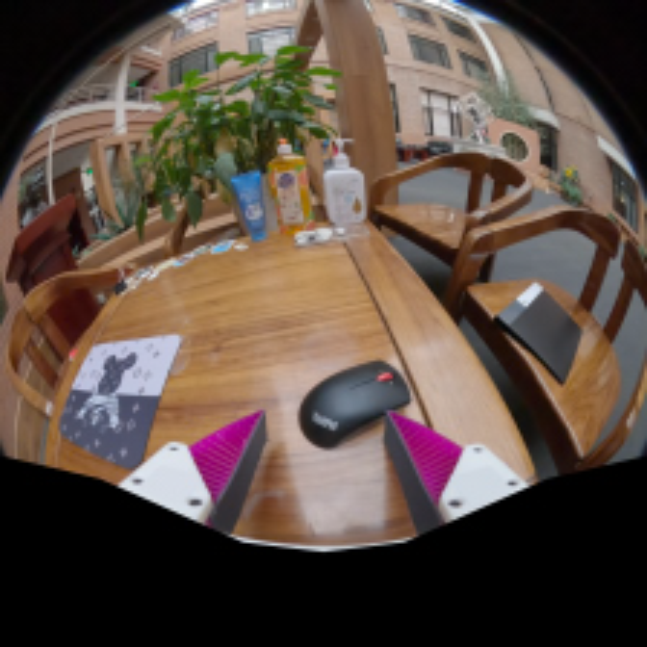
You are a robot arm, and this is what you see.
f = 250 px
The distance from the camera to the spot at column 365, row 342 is 0.275 m.
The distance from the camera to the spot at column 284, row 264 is 0.437 m.
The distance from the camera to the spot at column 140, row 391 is 0.247 m.
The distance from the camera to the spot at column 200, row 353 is 0.290 m.
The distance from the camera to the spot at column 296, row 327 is 0.307 m.
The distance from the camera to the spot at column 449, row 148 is 4.955 m.
